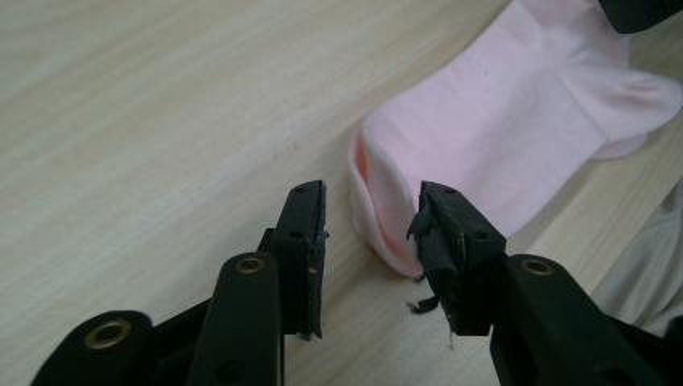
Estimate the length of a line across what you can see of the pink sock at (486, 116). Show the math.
True span ≈ 8.0 cm
Edges: (447, 66), (550, 197)
Span in pixels = √((550 - 447)² + (197 - 66)²) = 167 px
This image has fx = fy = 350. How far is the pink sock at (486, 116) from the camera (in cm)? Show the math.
Distance from the camera = focal length × true span / span in pixels = 350 × 8.0 / 167 = 16.8 cm
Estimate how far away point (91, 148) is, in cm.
14.7
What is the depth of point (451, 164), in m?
0.16
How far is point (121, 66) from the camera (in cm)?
16.2
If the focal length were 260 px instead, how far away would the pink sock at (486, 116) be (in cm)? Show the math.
Distance from the camera = focal length × true span / span in pixels = 260 × 8.0 / 167 = 12.5 cm
